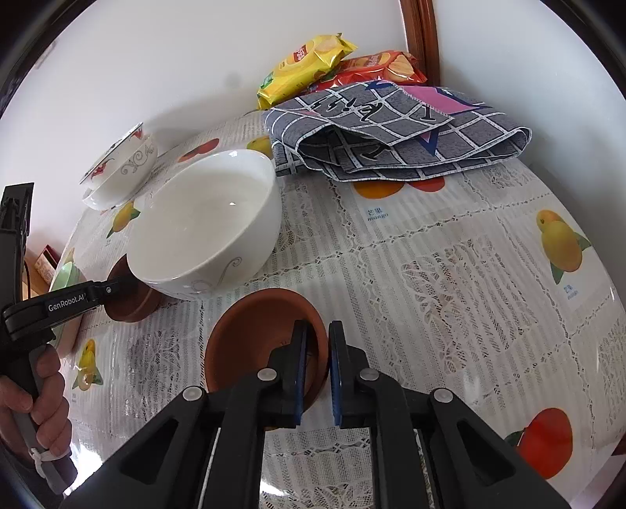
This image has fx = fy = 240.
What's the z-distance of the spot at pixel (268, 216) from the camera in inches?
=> 5.1
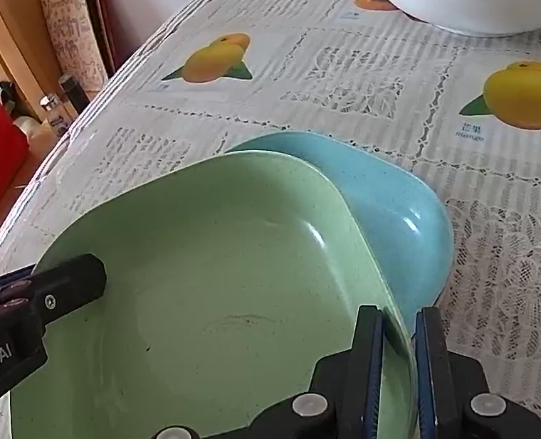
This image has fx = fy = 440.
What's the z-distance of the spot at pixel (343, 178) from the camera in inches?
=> 8.6
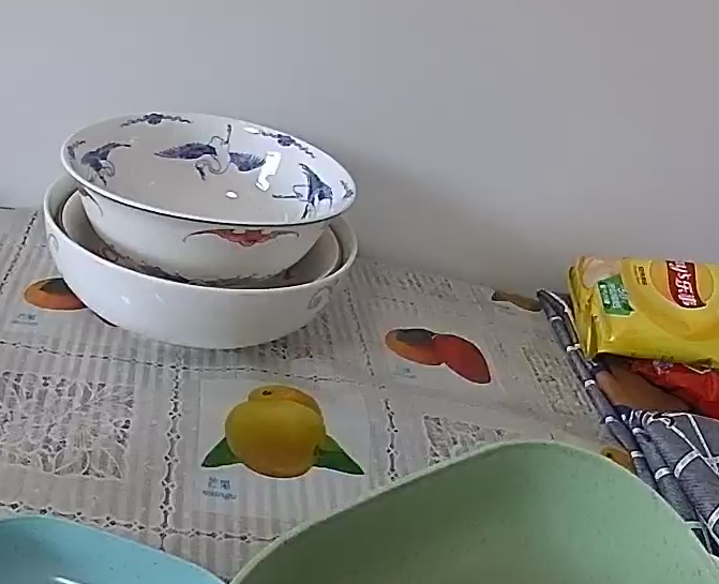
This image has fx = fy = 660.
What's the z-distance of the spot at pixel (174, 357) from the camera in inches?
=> 15.2
